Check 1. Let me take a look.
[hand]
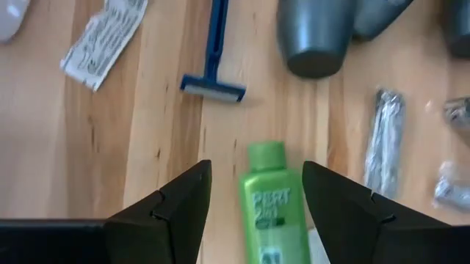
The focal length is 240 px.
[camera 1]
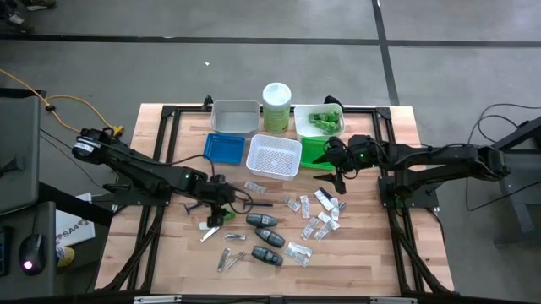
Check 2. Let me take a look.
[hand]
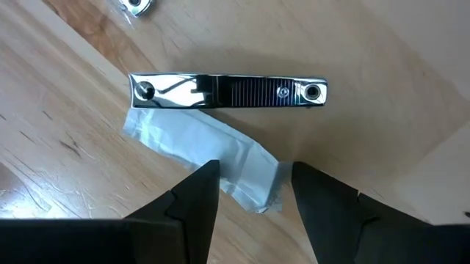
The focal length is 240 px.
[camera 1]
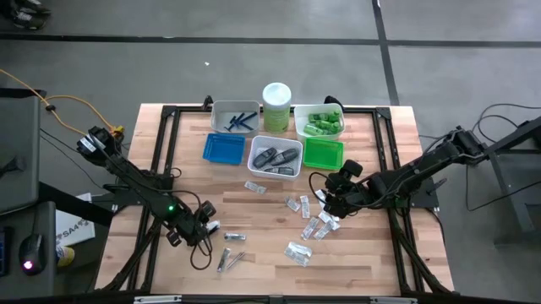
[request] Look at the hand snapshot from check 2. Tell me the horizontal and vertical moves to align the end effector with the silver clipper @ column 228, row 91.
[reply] Left by 13 millimeters; up by 39 millimeters
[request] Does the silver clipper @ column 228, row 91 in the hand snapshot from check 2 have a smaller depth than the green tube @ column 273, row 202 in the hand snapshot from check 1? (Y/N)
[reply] Y
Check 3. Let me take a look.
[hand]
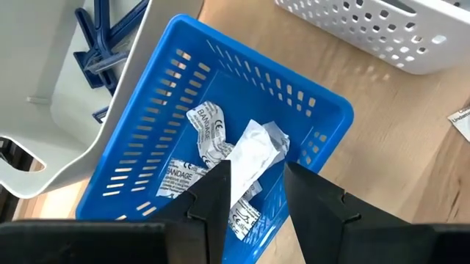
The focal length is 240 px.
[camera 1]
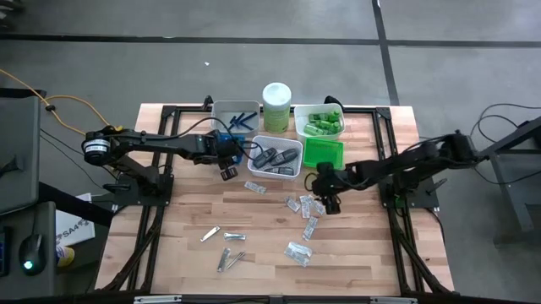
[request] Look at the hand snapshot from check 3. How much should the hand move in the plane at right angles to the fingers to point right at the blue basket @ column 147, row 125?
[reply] Left by 72 millimeters; up by 5 millimeters
